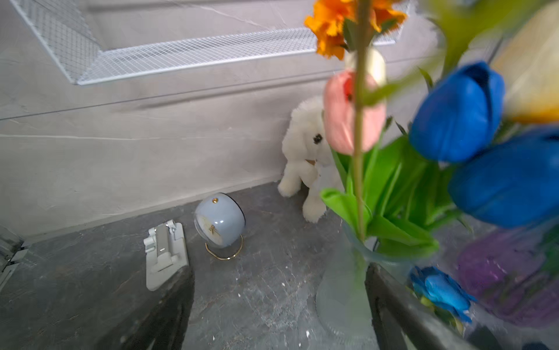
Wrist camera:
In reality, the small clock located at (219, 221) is 8.5 centimetres wide.
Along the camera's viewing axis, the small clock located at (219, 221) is 31.7 centimetres out.
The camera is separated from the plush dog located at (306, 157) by 35.2 centimetres.
